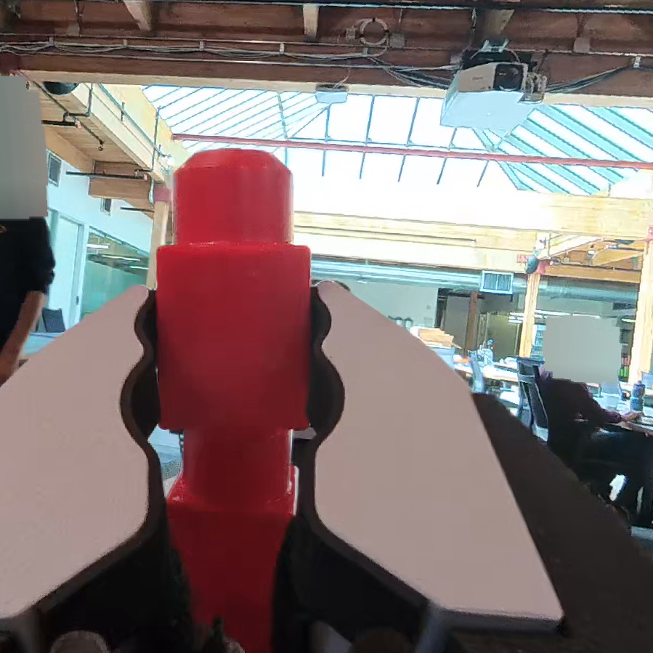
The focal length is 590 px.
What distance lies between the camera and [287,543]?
0.128 m

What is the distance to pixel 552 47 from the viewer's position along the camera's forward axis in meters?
4.449

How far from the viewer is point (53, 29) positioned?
4.406 m

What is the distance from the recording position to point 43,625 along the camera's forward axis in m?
0.059

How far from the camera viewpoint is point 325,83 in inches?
174.97

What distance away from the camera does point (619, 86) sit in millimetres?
4491
